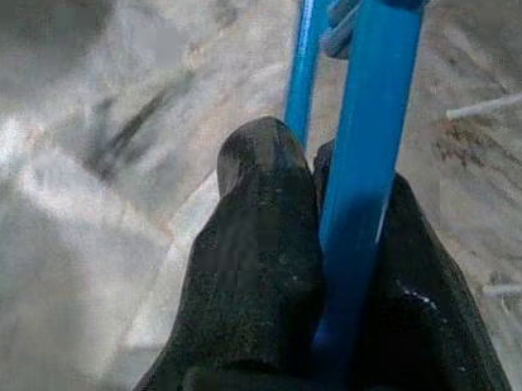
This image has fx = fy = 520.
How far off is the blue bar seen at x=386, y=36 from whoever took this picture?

6.1 cm

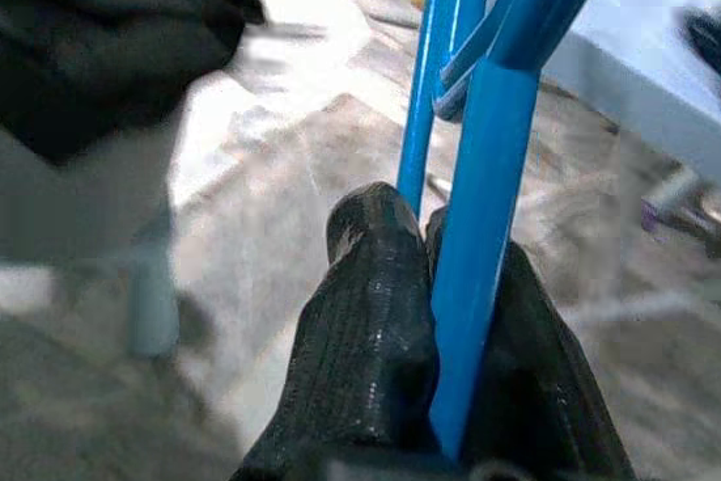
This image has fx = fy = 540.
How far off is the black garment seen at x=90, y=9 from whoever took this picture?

36.3 cm

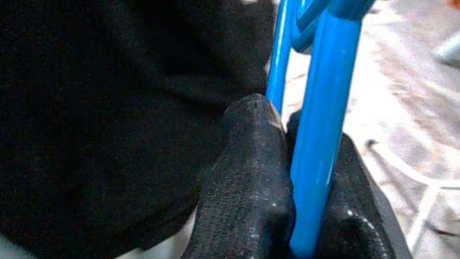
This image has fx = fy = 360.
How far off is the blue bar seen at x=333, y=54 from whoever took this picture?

5.8 cm

